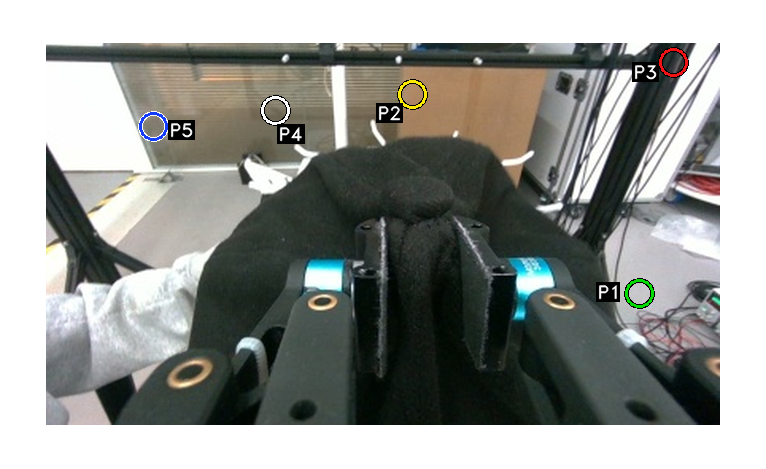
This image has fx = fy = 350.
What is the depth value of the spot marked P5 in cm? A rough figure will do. 251 centimeters
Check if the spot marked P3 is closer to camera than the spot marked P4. Yes
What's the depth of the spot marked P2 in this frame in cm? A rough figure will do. 178 centimeters
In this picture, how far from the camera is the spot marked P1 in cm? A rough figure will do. 169 centimeters
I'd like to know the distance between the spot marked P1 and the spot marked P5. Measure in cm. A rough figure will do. 324 centimeters
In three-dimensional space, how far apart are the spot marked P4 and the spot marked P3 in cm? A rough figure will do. 224 centimeters
